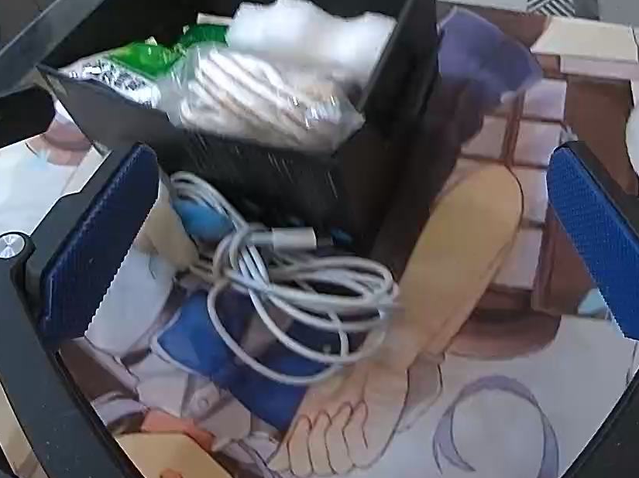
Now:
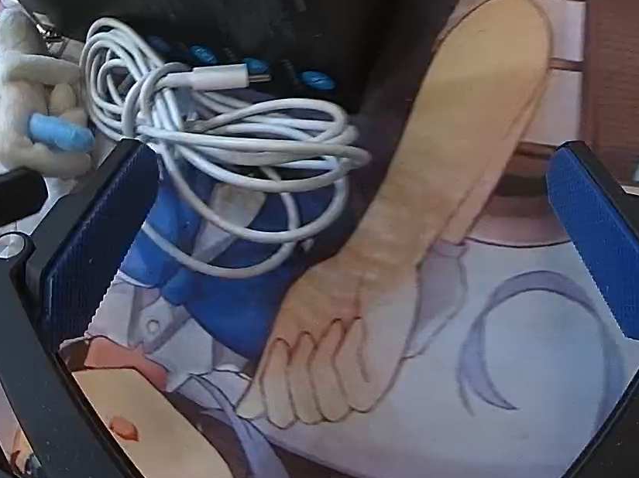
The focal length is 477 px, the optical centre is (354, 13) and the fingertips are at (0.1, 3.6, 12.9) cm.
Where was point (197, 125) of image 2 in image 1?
[273, 272]
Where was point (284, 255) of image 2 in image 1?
[334, 370]
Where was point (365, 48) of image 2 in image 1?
[377, 211]
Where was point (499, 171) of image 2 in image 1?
[474, 303]
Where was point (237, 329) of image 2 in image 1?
[272, 408]
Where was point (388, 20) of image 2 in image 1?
[396, 186]
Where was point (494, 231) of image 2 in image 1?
[466, 347]
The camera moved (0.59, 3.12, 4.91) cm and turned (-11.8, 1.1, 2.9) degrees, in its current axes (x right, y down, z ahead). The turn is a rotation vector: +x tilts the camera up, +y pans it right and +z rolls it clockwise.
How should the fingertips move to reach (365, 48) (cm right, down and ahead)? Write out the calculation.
In image 1: (377, 211)
Lens distortion: too large to triangulate
Depth by eye ≈ 15.1 cm
Right of the camera = (x - centre x) × depth / focal length = (365 - 354) × 15.1 / 477 = 0.3 cm
Down from the camera = (y - centre y) × depth / focal length = (48 - 13) × 15.1 / 477 = 1.1 cm
From the fingertips = (right, down, depth) - fingertips = (0.3, 1.1, 15.1) - (0.1, 3.6, 12.9) = (0.2, -2.5, 2.2) cm
Would the fingertips close on that exact spot? no
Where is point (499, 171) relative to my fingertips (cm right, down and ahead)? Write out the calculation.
In image 1: (474, 303)
Lens distortion: too large to triangulate
Depth by eye ≈ 13.1 cm
Right of the camera ≈ 4.3 cm
Down from the camera ≈ 4.7 cm
From the fingertips = (right, down, depth) - fingertips = (4.3, 4.7, 13.1) - (0.1, 3.6, 12.9) = (4.2, 1.1, 0.2) cm
Would the fingertips close on that exact spot? maybe
